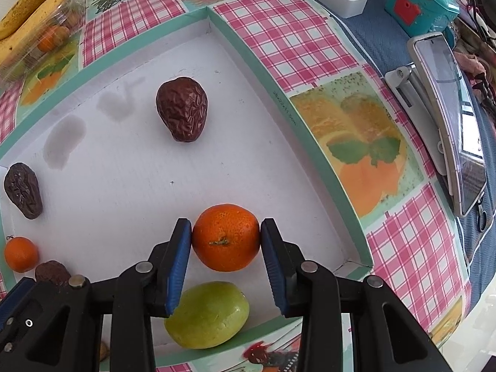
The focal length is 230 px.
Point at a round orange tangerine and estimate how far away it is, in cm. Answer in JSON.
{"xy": [226, 237], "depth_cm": 10.9}
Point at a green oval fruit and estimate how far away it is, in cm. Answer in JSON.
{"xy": [207, 314], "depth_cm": 10.0}
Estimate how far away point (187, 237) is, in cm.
10.9
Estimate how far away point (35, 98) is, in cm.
19.2
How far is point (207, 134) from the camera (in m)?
0.16
